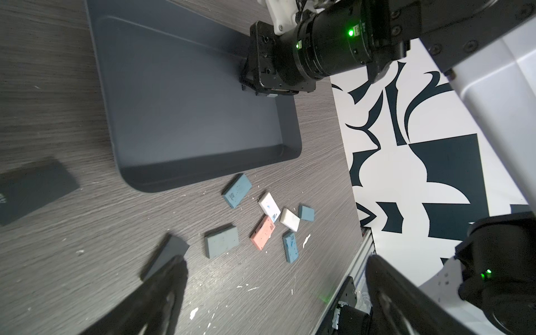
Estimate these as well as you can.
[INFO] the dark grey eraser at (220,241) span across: 1.1 in
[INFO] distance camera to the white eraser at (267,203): 12.5 in
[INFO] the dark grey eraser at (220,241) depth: 9.7 in
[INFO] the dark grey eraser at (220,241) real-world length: 1.8 in
